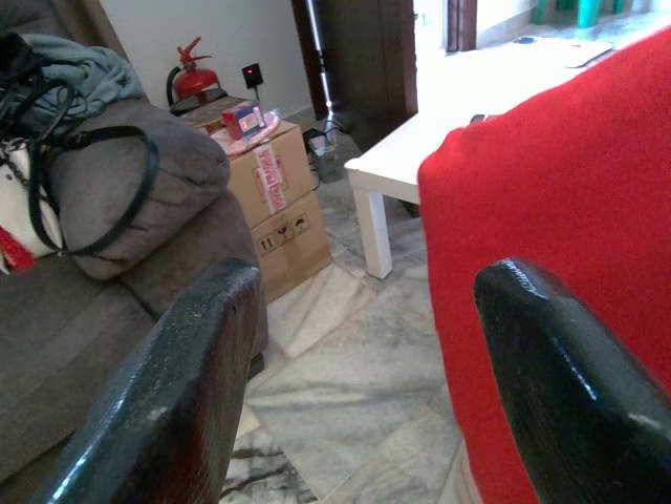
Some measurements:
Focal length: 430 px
From where this photo was taken, how far away is the point at (x=408, y=87)? No need to be exact.
42in
distance from the point at (x=89, y=214) to the point at (x=450, y=105)? No need to be exact.
35in
Depth estimate for the point at (x=48, y=236), please. No need to be exact.
26in
From the point at (x=92, y=308), how far is the point at (x=48, y=236)? No need to be exact.
5in
